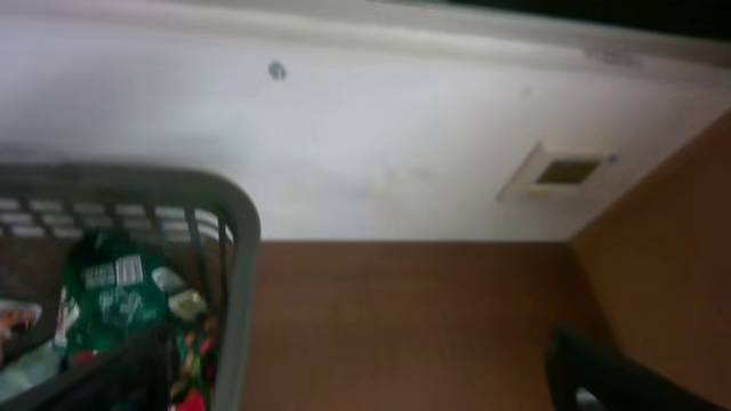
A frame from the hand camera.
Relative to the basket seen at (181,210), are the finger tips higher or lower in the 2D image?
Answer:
lower
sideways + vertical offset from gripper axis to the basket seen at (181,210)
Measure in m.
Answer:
0.177 metres left, 0.083 metres down
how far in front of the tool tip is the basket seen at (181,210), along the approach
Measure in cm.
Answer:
25.0 centimetres
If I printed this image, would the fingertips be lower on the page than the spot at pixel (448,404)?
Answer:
no
